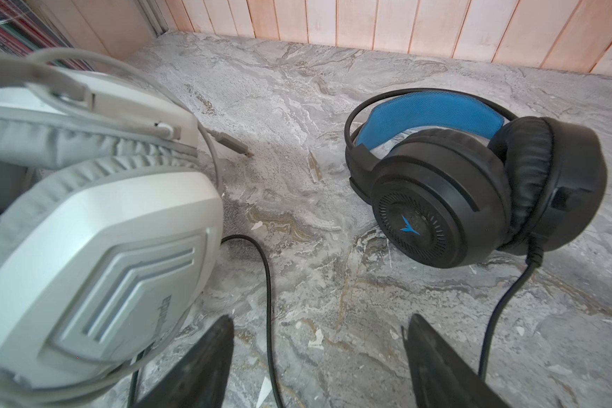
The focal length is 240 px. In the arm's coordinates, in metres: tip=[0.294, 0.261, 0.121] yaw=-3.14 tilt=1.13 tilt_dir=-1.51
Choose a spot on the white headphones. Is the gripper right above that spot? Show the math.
White headphones: at (109, 236)
Going straight down, the gripper lands at: (332, 355)
Offset right in the picture ≈ -0.072 m
Offset up in the picture ≈ 0.023 m
Picture right, in the arm's axes = (cos(yaw), sin(yaw)) = (cos(-3.14), sin(-3.14)) = (-1.000, -0.002)
Picture up, in the arm's axes = (-sin(yaw), cos(yaw)) = (0.002, -1.000)
Move = offset right × picture right + offset up × picture up = -0.072 × (-1.000, -0.002) + 0.023 × (0.002, -1.000) = (0.072, -0.023) m
New position = tip + move = (0.294, 0.261) + (0.072, -0.023) = (0.366, 0.238) m
Length of the move = √(0.072² + (-0.023)²) = 0.076 m
Lined up (within 0.02 m)? 0.076 ≥ 0.02, so no
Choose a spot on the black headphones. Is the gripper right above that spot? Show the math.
Black headphones: at (462, 198)
Going straight down, the gripper lands at: (332, 355)
Offset right in the picture ≈ 0.087 m
Offset up in the picture ≈ 0.066 m
Picture right, in the arm's axes = (cos(yaw), sin(yaw)) = (cos(-3.14), sin(-3.14)) = (-1.000, -0.002)
Picture up, in the arm's axes = (-sin(yaw), cos(yaw)) = (0.002, -1.000)
Move = offset right × picture right + offset up × picture up = 0.087 × (-1.000, -0.002) + 0.066 × (0.002, -1.000) = (-0.087, -0.066) m
New position = tip + move = (0.294, 0.261) + (-0.087, -0.066) = (0.207, 0.195) m
Length of the move = √((-0.087)² + (-0.066)²) = 0.109 m
Lined up (within 0.02 m)? 0.109 ≥ 0.02, so no
